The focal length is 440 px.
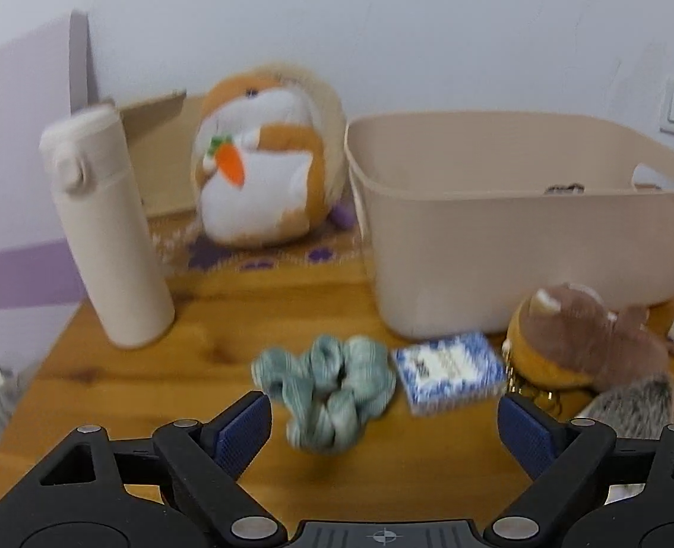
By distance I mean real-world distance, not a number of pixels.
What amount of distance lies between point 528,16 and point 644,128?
0.796ft

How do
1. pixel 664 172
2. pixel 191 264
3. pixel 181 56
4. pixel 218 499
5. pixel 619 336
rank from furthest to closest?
pixel 181 56 > pixel 191 264 > pixel 664 172 > pixel 619 336 > pixel 218 499

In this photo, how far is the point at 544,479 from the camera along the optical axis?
0.227 feet

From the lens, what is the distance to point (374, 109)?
0.53 meters

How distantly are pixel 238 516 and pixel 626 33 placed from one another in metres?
0.65

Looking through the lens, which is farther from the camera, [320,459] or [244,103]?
[244,103]

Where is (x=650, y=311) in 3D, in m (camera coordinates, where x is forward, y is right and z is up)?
(0.312, 0.268, -0.030)

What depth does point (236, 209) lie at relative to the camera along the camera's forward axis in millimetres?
393

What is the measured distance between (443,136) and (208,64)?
30.9cm

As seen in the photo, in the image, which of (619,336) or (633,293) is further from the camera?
(633,293)

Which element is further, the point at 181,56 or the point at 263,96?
the point at 181,56

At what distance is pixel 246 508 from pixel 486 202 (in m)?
0.21

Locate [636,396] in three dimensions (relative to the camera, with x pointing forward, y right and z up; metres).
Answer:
(0.191, 0.159, -0.065)

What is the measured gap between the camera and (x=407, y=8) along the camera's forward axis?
456 mm

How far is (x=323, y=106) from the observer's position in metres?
0.40

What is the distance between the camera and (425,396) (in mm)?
248

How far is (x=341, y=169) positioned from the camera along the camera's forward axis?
0.40 metres

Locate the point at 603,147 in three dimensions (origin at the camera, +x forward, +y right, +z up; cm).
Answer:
(40.3, 28.3, 14.1)

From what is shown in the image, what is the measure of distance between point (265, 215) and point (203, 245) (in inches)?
4.43

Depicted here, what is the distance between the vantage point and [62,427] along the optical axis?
26.6 centimetres

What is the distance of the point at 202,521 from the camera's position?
0.220 feet

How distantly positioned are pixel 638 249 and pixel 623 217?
0.128 feet

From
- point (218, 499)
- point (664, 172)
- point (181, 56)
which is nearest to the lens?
point (218, 499)
